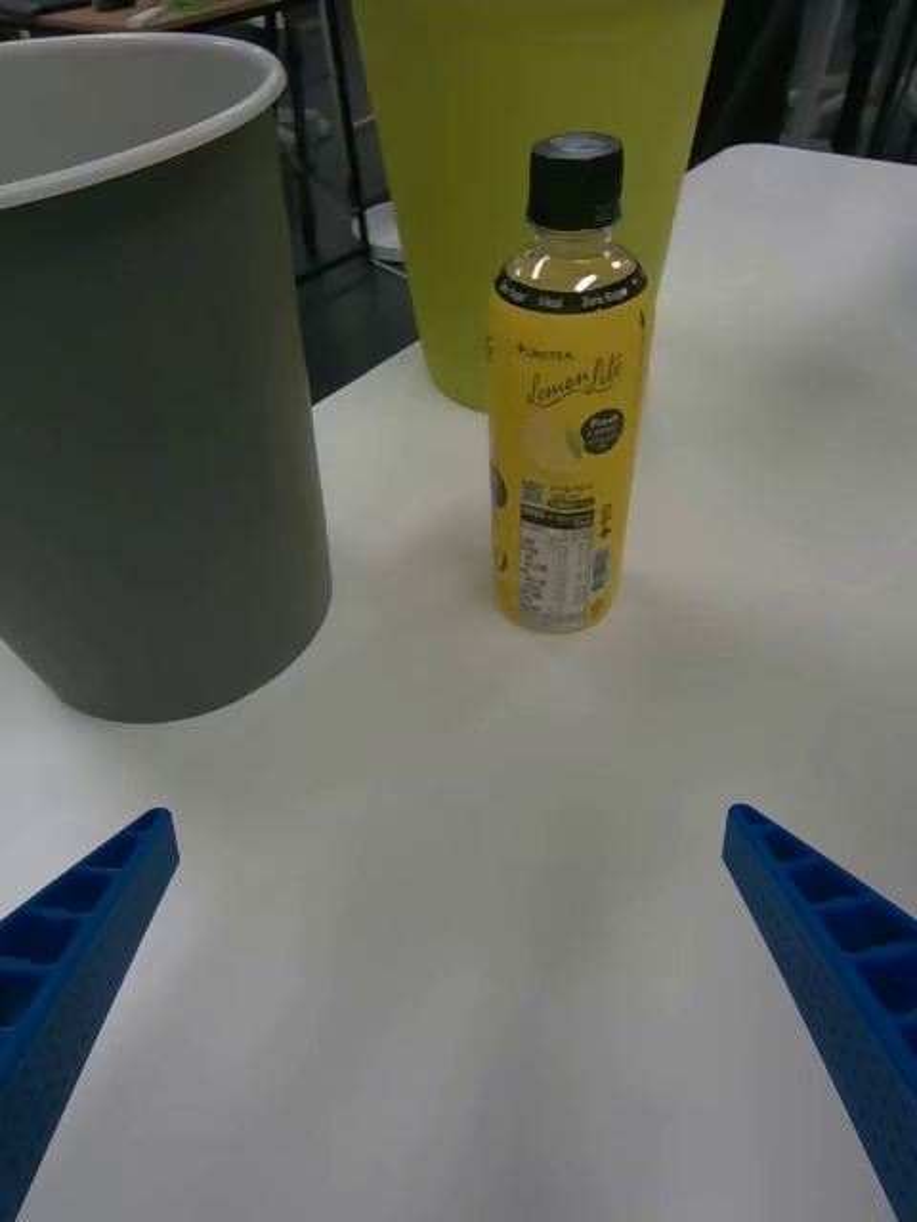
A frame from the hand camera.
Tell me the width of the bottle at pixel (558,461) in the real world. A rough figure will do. 6 cm
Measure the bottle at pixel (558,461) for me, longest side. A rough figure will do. 21 cm
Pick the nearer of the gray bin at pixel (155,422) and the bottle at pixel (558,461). the gray bin
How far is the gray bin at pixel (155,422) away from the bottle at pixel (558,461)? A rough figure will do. 15 cm
